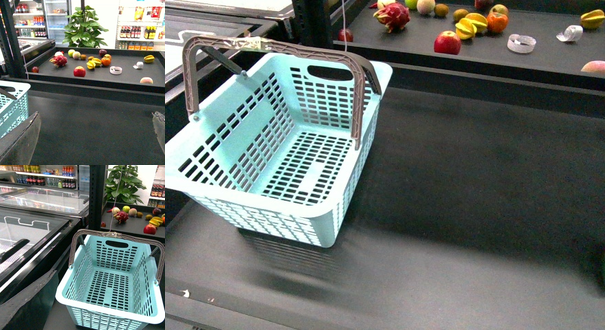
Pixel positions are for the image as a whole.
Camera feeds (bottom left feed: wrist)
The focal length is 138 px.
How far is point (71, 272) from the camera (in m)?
0.437
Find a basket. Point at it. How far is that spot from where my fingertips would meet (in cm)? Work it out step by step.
Where the fingertips would meet: at (113, 274), depth ≈ 10.2 cm
Basket: at (144, 278), depth ≈ 50.5 cm
Ahead = object depth - fingertip depth = 50.5 - 10.2 = 40.3 cm
Right of the fingertips ≈ 15.8 cm
Down from the fingertips ≈ 9.0 cm
Straight-line distance = √(ahead² + right² + down²) = √(40.3² + 15.8² + 9.0²) = 44.2 cm
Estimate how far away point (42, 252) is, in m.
0.581
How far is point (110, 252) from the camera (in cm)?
68.7
